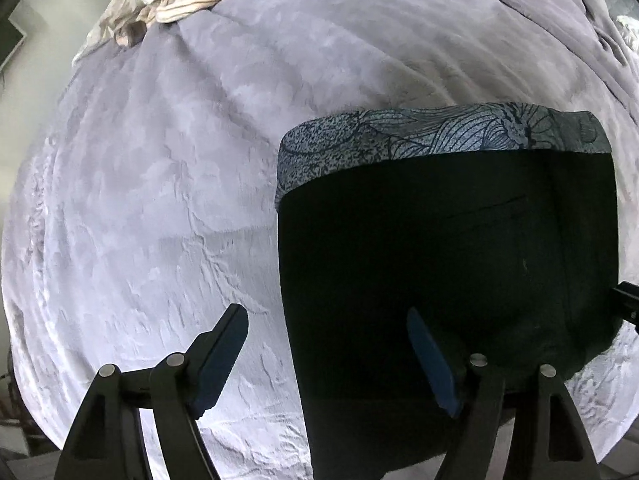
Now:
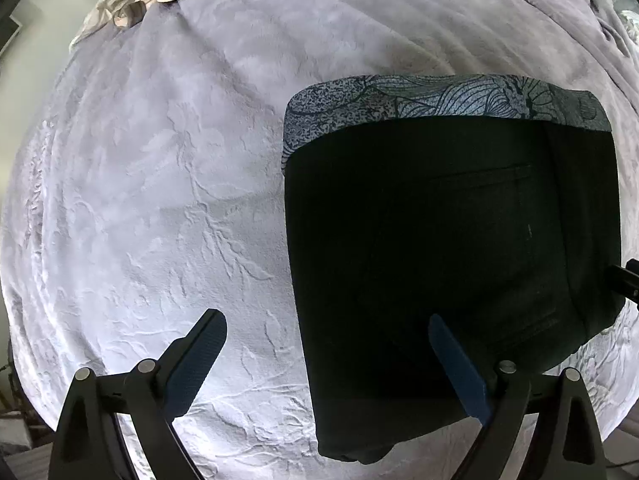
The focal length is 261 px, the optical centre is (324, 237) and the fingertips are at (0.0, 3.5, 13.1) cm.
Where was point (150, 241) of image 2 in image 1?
[149, 270]
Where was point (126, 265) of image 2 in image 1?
[126, 292]
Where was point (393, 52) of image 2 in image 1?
[389, 78]
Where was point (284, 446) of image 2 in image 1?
[281, 470]
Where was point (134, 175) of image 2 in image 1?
[132, 202]
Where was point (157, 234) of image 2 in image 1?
[156, 264]
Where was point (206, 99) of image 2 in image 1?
[202, 129]
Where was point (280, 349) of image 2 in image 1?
[276, 380]
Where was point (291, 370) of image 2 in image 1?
[287, 400]
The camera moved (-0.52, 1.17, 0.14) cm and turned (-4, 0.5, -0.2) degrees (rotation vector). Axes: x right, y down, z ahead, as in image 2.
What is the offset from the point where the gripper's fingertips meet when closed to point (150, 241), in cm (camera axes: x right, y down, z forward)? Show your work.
In image 1: (149, 270)
Lens distortion: too large to triangulate
Depth by eye ≈ 18.3 cm
Right of the camera ≈ -14.5 cm
Down from the camera ≈ 0.3 cm
From the fingertips = (right, down, depth) - fingertips = (-14.5, 0.3, 18.3) - (0.0, 3.5, 13.1) = (-14.5, -3.2, 5.2) cm
Between the fingers? no
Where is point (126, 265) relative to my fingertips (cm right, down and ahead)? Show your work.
In image 1: (126, 292)
Lens distortion: too large to triangulate
Depth by eye ≈ 18.2 cm
Right of the camera ≈ -17.6 cm
Down from the camera ≈ 2.4 cm
From the fingertips = (right, down, depth) - fingertips = (-17.6, 2.4, 18.2) - (0.0, 3.5, 13.1) = (-17.6, -1.1, 5.1) cm
Between the fingers? no
